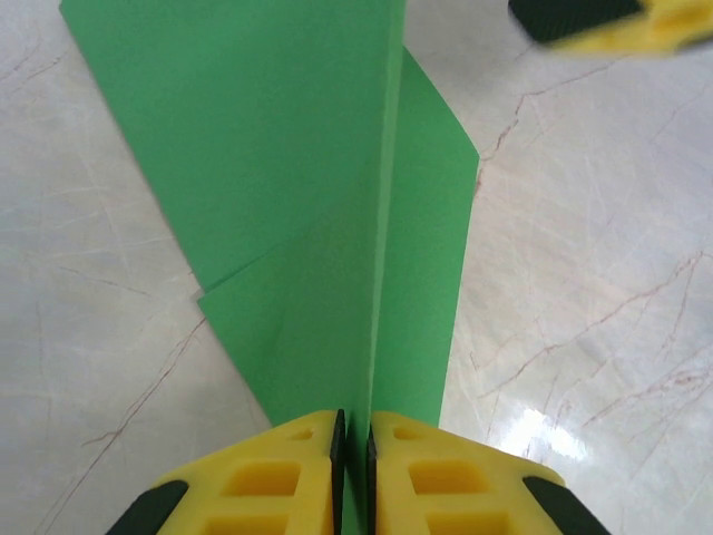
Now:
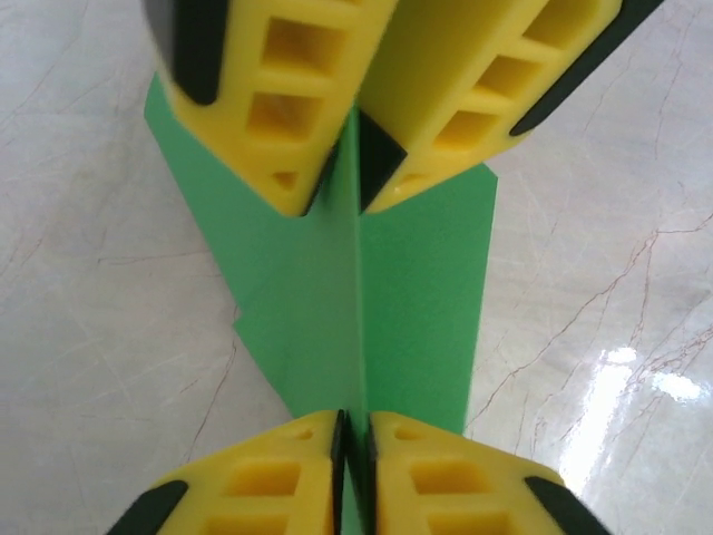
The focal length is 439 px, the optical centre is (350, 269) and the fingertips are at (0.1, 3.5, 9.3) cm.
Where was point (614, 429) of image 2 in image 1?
[632, 430]
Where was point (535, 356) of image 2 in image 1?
[571, 337]
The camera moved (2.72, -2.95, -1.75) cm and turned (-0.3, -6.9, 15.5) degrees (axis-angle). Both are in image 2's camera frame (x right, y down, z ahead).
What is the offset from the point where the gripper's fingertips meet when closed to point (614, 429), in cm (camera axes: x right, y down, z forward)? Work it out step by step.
Same point in image 1: (632, 430)
Lens distortion: small
Without the rotation = (632, 430) rotated by (0.3, 6.9, -15.5) degrees = (750, 347)
Parallax in x = 750 − 614 = 136 px
Pixels from centre = 750 − 350 = 400 px
Depth = (focal length × move right − pixels from centre × move ahead) ÷ parallax = (439 × 2.72 − 400 × (-1.75)) ÷ 136 = (1194.08 − (-700)) ÷ 136 = 1894.08 ÷ 136 = 13.9 cm
Right of the camera ≈ 8.5 cm
Down from the camera ≈ 5.2 cm
From the fingertips = (right, down, depth) − fingertips = (8.5, 5.2, 13.9) − (0.1, 3.5, 9.3) = (8.4, 1.7, 4.6) cm
Between the fingers? no
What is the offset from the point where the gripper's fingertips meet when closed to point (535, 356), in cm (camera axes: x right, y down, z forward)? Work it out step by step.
Same point in image 1: (571, 337)
Lens distortion: small
Without the rotation = (571, 337) rotated by (0.3, 6.9, -15.5) degrees = (652, 266)
Parallax in x = 652 − 535 = 117 px
Pixels from centre = 652 − 350 = 302 px
Depth = (focal length × move right − pixels from centre × move ahead) ÷ parallax = (439 × 2.72 − 302 × (-1.75)) ÷ 117 = (1194.08 − (-528.5)) ÷ 117 = 1722.58 ÷ 117 = 14.7 cm
Right of the camera = (x − centre x) × depth ÷ focal length = (535 − 350) × 14.7 ÷ 439 = 6.2 cm
Down from the camera = (y − centre y) × depth ÷ focal length = (356 − 269) × 14.7 ÷ 439 = 2.9 cm
From the fingertips = (right, down, depth) − fingertips = (6.2, 2.9, 14.7) − (0.1, 3.5, 9.3) = (6.1, -0.6, 5.4) cm
Between the fingers? no
